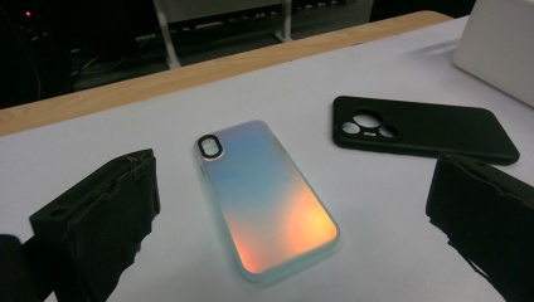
Would the iridescent phone case at (267, 194) go between two walls 17 centimeters apart?
=> Yes.
i need the depth for the black phone case at (421, 128)
=> Looks like 26.4 centimeters.
Depth estimate for the iridescent phone case at (267, 194), please.
=> Somewhere near 21.9 centimeters.
